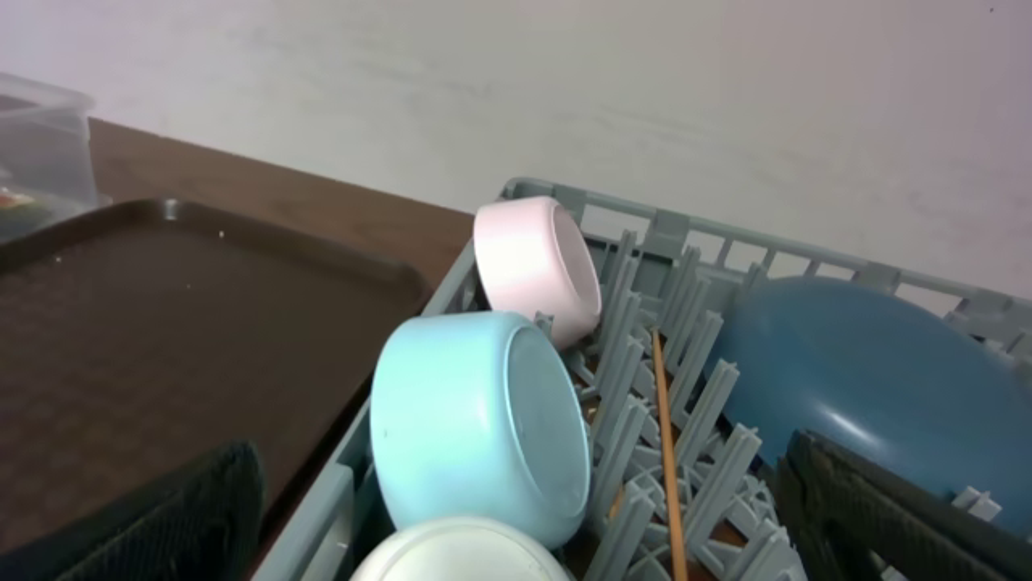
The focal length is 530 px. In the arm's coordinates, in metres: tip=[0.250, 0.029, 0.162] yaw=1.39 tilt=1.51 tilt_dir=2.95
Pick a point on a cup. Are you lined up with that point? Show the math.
Cup: at (460, 554)
Going straight down, the gripper lands: below the picture
Offset right in the picture ≈ -0.005 m
Offset up in the picture ≈ 0.019 m
Picture right, in the arm's axes = (cos(yaw), sin(yaw)) = (cos(1.39), sin(1.39)) = (0.180, 0.984)
Picture up, in the arm's axes = (-sin(yaw), cos(yaw)) = (-0.984, 0.180)
Move = offset right · picture right + offset up · picture up = -0.005 · (0.180, 0.984) + 0.019 · (-0.984, 0.180) = (-0.020, -0.002) m
Goal = tip + move = (0.250, 0.029) + (-0.020, -0.002) = (0.230, 0.027) m
Distance to move = √((-0.020)² + (-0.002)²) = 0.02010 m
Lined up (within 0.02 m)? 0.02010 ≥ 0.02, so no
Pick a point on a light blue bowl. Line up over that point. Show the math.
Light blue bowl: at (476, 420)
Going straight down, the gripper lands: below the picture
Offset right in the picture ≈ -0.004 m
Offset up in the picture ≈ 0.072 m
Picture right, in the arm's axes = (cos(yaw), sin(yaw)) = (cos(1.39), sin(1.39)) = (0.180, 0.984)
Picture up, in the arm's axes = (-sin(yaw), cos(yaw)) = (-0.984, 0.180)
Move = offset right · picture right + offset up · picture up = -0.004 · (0.180, 0.984) + 0.072 · (-0.984, 0.180) = (-0.072, 0.009) m
Goal = tip + move = (0.250, 0.029) + (-0.072, 0.009) = (0.178, 0.038) m
Distance to move = √((-0.072)² + 0.009²) = 0.073 m
Already lined up (within 0.02 m)? 0.073 ≥ 0.02, so no
